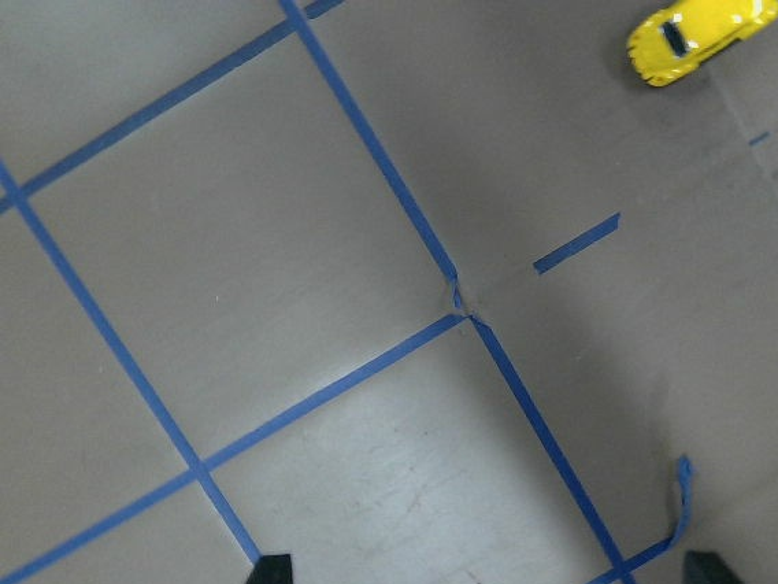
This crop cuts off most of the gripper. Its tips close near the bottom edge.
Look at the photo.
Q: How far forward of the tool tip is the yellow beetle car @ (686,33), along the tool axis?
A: Still 292 mm.
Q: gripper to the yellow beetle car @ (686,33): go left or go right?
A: Right, as far as I can tell.
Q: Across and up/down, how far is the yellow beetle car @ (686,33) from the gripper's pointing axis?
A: Go 153 mm to the right and 230 mm up.
